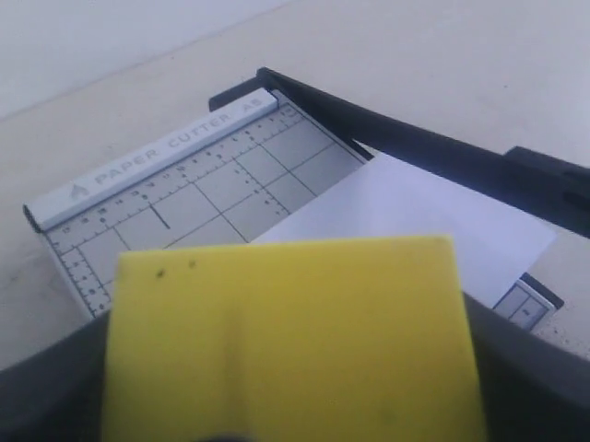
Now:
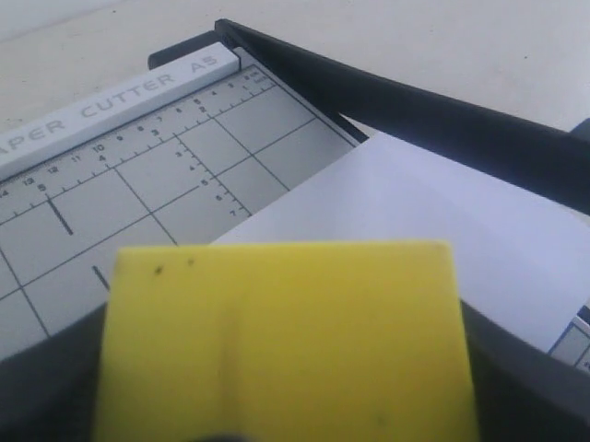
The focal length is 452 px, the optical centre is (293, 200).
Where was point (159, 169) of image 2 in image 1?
[224, 183]
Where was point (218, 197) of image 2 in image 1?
[266, 202]
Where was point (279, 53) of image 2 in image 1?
[307, 95]
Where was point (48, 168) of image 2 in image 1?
[147, 183]
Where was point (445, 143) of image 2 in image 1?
[427, 161]
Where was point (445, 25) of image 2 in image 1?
[440, 61]
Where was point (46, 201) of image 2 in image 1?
[149, 206]
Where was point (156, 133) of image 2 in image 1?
[220, 156]
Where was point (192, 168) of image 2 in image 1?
[246, 181]
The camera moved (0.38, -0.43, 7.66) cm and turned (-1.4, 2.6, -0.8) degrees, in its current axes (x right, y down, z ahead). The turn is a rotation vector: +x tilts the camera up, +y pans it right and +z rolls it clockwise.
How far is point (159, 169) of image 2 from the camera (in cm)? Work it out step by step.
Same point in image 1: (224, 183)
Lens distortion: small
Corrected for the turn = (224, 183) rotated by (1.4, -2.6, 0.8) degrees = (203, 171)
Shift in x = 203 - 159 = 44 px
Pixels from centre = 203 - 293 = -90 px
Depth = (focal length · move right - pixels from centre · move ahead) / shift = (452 · 0.38 - (-90) · 7.66) / 44 = (171.76 - (-689.4)) / 44 = 861.16 / 44 = 19.6 cm
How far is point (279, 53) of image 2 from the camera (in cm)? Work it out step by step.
Same point in image 1: (307, 95)
Lens distortion: small
Corrected for the turn = (307, 95) rotated by (1.4, -2.6, 0.8) degrees = (288, 83)
Shift in y = 83 - 53 = 30 px
Pixels from centre = 83 - 200 = -117 px
Depth = (focal length · move down - pixels from centre · move ahead) / shift = (452 · (-0.43) - (-117) · 7.66) / 30 = (-194.36 - (-896.22)) / 30 = 701.86 / 30 = 23.4 cm
